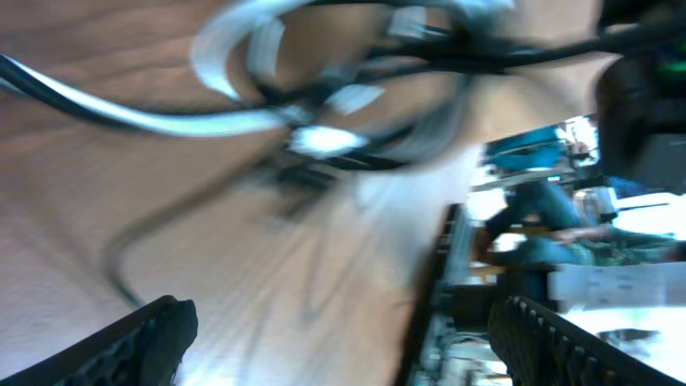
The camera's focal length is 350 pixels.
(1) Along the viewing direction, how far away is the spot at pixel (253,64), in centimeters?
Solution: Approximately 32.3cm.
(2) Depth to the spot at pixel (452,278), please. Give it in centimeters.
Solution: Approximately 50.7cm.
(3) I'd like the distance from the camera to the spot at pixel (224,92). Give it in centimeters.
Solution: Approximately 29.2cm.
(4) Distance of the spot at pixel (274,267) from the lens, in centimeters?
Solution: Approximately 30.0cm.
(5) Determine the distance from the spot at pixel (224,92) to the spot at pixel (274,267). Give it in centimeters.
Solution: Approximately 15.4cm.
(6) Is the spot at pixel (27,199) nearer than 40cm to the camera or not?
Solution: Yes.
